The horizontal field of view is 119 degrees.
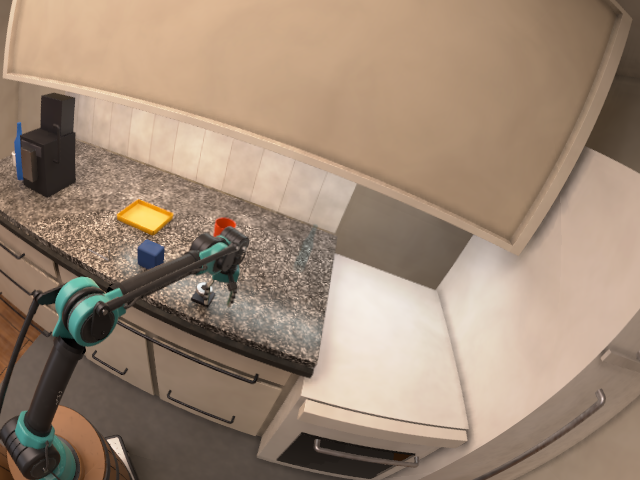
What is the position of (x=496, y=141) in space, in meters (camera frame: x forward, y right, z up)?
(0.929, 0.626, 0.349)

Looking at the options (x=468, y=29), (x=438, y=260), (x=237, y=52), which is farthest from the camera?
(x=438, y=260)

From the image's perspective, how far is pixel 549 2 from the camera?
62.7cm

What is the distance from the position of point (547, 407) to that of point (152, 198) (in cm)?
195.8

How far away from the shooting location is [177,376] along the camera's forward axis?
1.230m

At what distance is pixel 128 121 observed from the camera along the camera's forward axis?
1557 mm

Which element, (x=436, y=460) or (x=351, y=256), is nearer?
(x=436, y=460)

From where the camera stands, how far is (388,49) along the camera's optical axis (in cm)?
83.7

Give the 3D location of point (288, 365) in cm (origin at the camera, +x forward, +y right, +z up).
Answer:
(99.1, -10.8, -43.0)

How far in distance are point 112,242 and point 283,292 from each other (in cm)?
75.9

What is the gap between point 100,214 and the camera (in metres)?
1.176

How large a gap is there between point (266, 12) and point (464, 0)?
654 mm

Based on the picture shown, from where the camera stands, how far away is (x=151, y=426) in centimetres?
128.5

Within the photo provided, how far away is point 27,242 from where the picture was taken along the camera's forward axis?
912 millimetres

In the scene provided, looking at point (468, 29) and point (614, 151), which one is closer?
point (468, 29)

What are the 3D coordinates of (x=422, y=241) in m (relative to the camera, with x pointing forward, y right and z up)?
(2.352, 0.814, -0.012)

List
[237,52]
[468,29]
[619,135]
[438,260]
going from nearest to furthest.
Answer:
[468,29], [237,52], [619,135], [438,260]

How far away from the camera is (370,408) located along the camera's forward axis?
3.230 ft

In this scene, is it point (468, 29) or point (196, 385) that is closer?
point (468, 29)

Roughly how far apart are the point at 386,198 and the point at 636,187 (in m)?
1.705

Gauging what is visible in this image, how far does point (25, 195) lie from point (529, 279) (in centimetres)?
237.5

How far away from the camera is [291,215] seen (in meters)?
1.753

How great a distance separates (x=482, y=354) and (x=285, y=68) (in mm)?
1385
